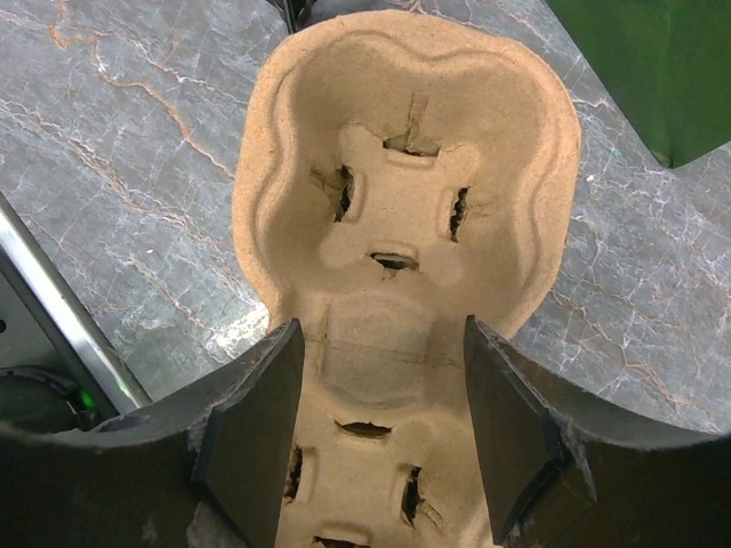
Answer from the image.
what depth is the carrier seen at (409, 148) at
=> Approximately 19.9 cm.
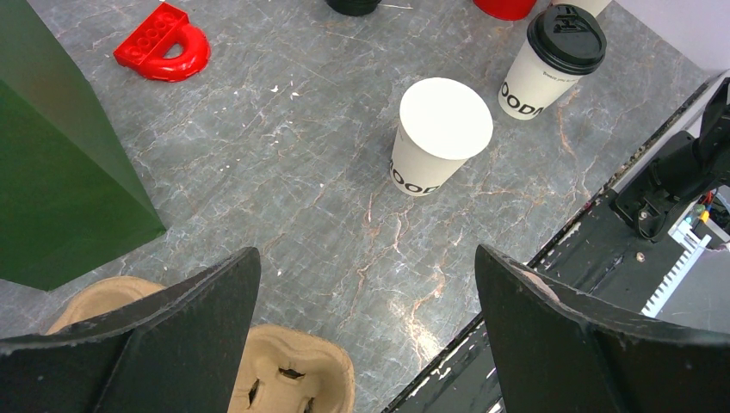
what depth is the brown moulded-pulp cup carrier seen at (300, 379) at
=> Approximately 29.7 cm.
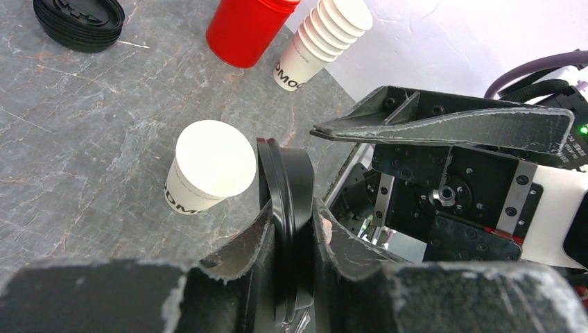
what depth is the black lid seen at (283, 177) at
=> Approximately 12.0 cm.
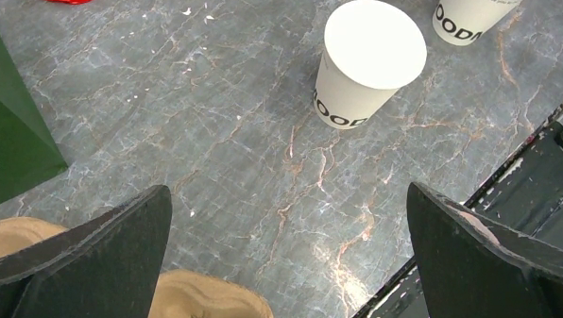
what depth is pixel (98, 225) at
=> Approximately 10.5 cm.
